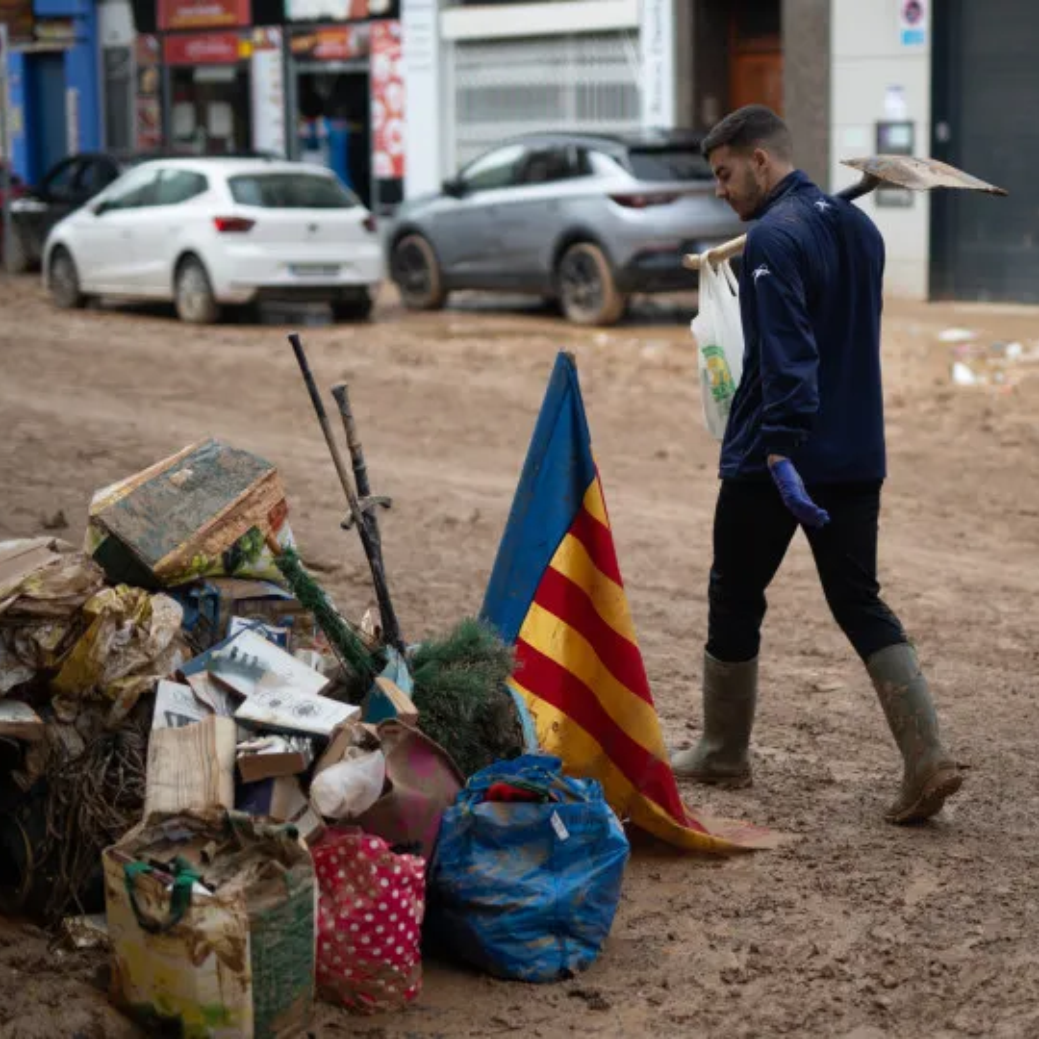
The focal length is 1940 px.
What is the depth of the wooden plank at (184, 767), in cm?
451.2
